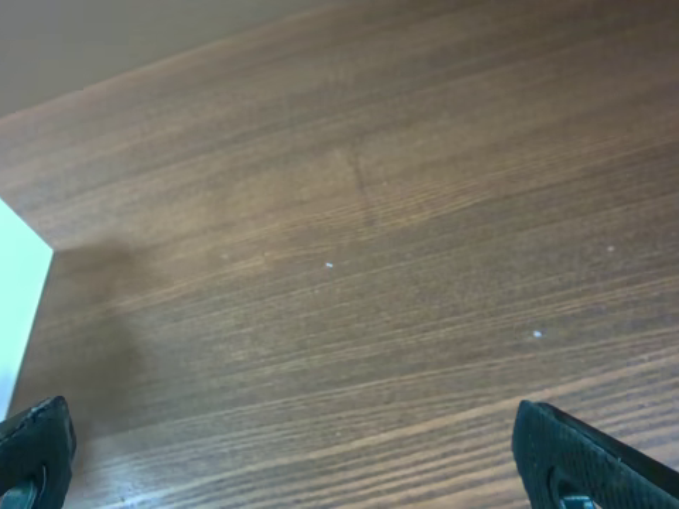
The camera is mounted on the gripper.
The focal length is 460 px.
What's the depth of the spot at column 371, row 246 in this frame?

Roughly 291 mm

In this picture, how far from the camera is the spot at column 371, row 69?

Roughly 426 mm

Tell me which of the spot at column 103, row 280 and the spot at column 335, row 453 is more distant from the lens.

The spot at column 103, row 280

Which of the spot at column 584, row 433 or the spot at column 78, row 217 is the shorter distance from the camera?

The spot at column 584, row 433

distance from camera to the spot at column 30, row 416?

Roughly 76 mm

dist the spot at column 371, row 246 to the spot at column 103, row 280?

Roughly 194 mm

